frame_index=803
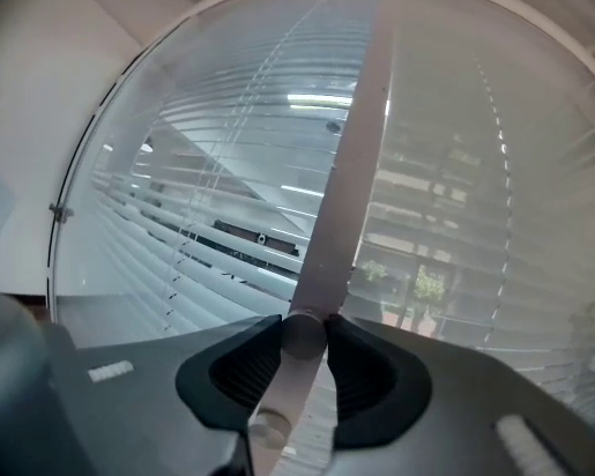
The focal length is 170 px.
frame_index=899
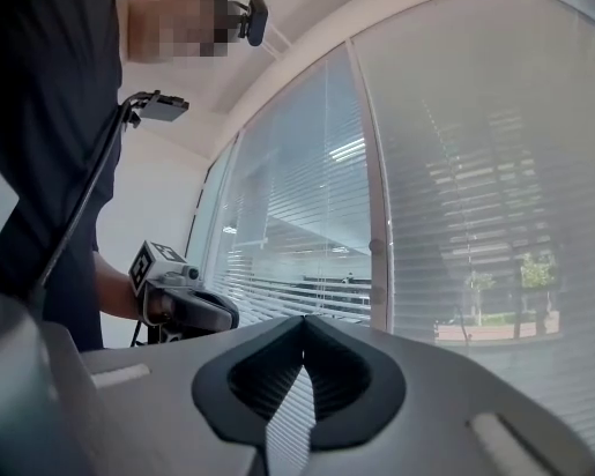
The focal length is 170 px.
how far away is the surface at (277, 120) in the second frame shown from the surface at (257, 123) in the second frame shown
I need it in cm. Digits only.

35.1

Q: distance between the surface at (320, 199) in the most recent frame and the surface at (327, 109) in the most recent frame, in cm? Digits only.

40.5

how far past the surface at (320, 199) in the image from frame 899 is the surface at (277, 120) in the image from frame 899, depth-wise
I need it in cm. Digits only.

35.5

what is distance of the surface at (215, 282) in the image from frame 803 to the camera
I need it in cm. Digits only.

16.5

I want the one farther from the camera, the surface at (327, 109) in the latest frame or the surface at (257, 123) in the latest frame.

surface at (257, 123) in the latest frame

